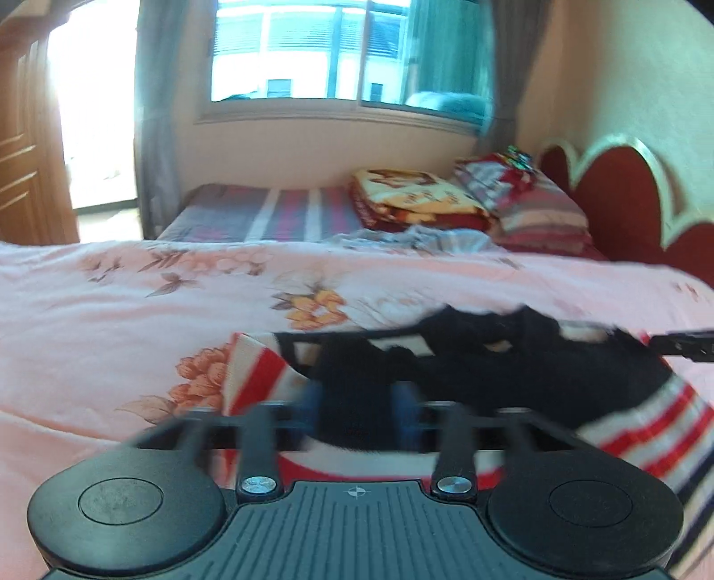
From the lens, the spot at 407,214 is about 115.5cm away.
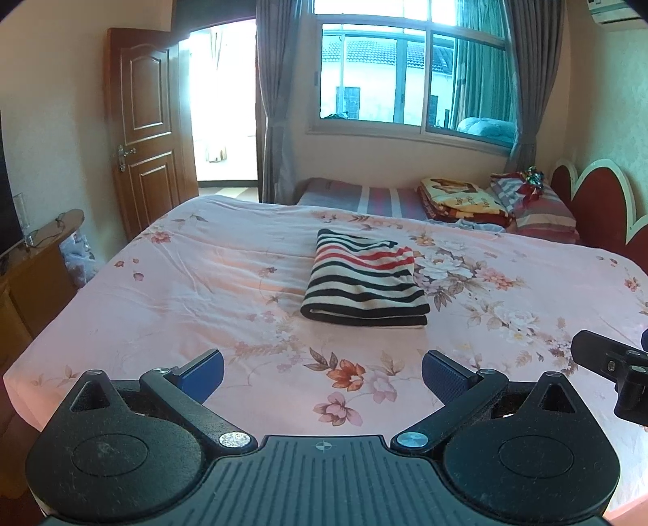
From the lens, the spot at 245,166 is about 334.9cm away.
